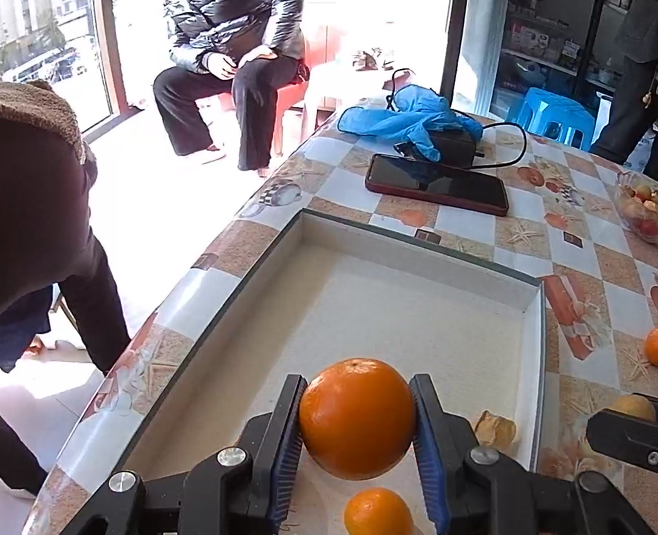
range the shallow white tray near column 531, row 327 to the surface at column 270, row 62 - 119.8 centimeters
depth at the surface at column 201, row 176 - 141.2 centimeters
the surface at column 367, row 221 depth (from camera) - 35.9 centimeters
the surface at column 469, row 76 camera depth - 133.5 centimeters
